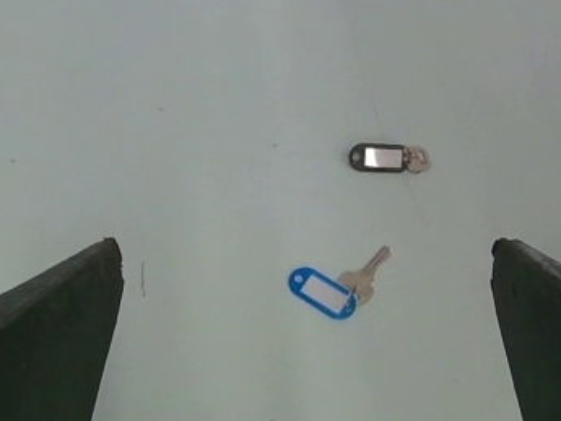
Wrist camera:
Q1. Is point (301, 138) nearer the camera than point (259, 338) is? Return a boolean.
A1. False

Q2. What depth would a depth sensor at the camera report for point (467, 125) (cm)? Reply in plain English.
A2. It's roughly 51.8 centimetres from the lens.

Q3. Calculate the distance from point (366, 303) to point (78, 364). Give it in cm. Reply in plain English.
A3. ~31.8 centimetres

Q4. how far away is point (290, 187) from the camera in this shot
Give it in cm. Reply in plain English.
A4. Roughly 46.9 centimetres from the viewpoint.

